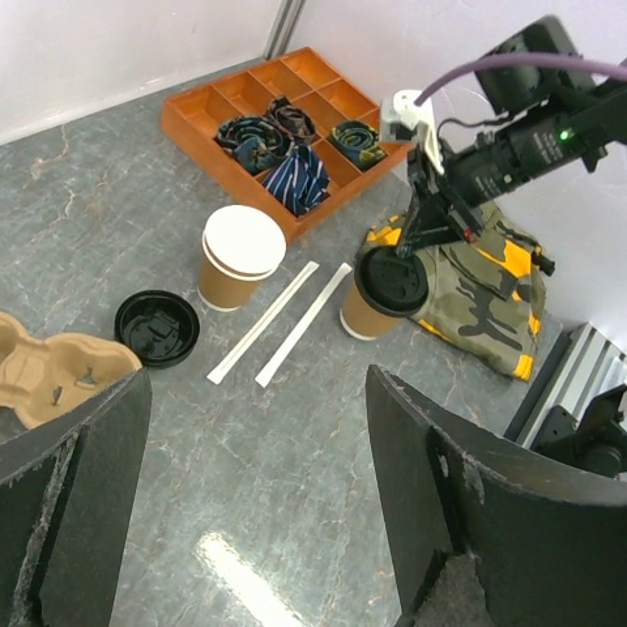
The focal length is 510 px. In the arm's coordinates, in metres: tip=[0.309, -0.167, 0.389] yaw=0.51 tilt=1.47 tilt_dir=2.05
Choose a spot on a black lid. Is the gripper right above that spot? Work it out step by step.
Black lid: pixel (157, 323)
Spot straight below the gripper: (135, 561)
Error right in the picture ≈ -0.009 m, after correcting for the viewing angle (in raw pixels, the point is right of the landing spot)
Error up in the picture ≈ 0.236 m
Picture right, in the arm's axes = (cos(yaw), sin(yaw)) = (cos(0.51), sin(0.51)) = (0.873, 0.488)
Picture up, in the arm's axes = (-sin(yaw), cos(yaw)) = (-0.488, 0.873)
Move = error right · picture right + error up · picture up = -0.009 · (0.873, 0.488) + 0.236 · (-0.488, 0.873) = (-0.123, 0.202) m
New position = tip + move = (0.309, -0.167) + (-0.123, 0.202) = (0.186, 0.035) m
Distance to move = √((-0.123)² + 0.202²) = 0.237 m
Lined up (within 0.02 m)? 0.237 ≥ 0.02, so no
